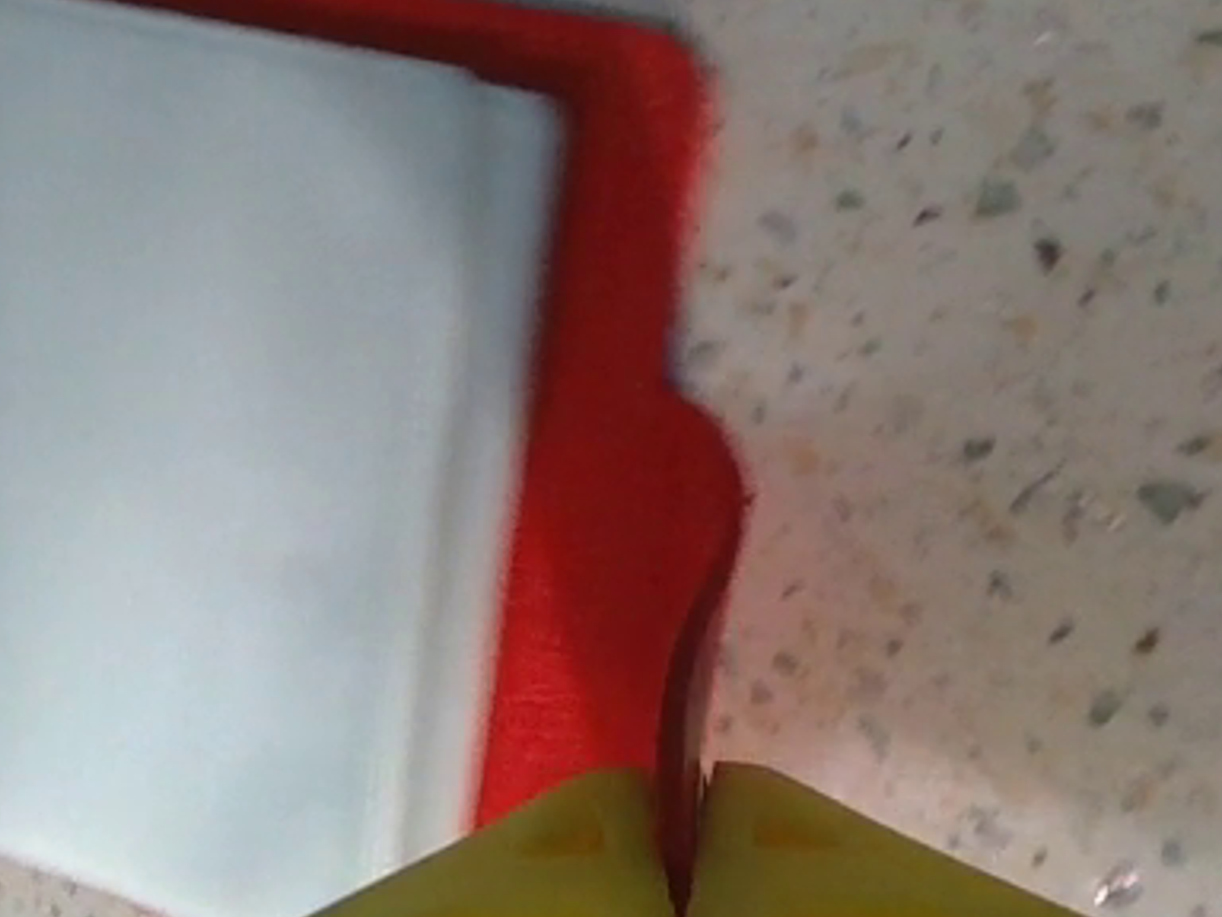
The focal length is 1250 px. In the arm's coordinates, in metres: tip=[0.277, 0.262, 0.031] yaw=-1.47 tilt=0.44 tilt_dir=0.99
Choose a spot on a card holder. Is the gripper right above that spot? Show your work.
Card holder: pixel (615, 399)
Going straight down, the gripper lands at: (763, 721)
Offset right in the image ~ -0.012 m
Offset up in the image ~ 0.029 m
Image right, in the arm's axes = (cos(yaw), sin(yaw)) = (cos(-1.47), sin(-1.47)) = (0.101, -0.995)
Image up, in the arm's axes = (-sin(yaw), cos(yaw)) = (0.995, 0.101)
Move = offset right * image right + offset up * image up = -0.012 * (0.101, -0.995) + 0.029 * (0.995, 0.101) = (0.028, 0.015) m
New position = tip + move = (0.277, 0.262) + (0.028, 0.015) = (0.305, 0.277) m
Distance to move = sqrt(0.028**2 + 0.015**2) = 0.032 m
Lined up (within 0.02 m)? 0.032 >= 0.02, so no
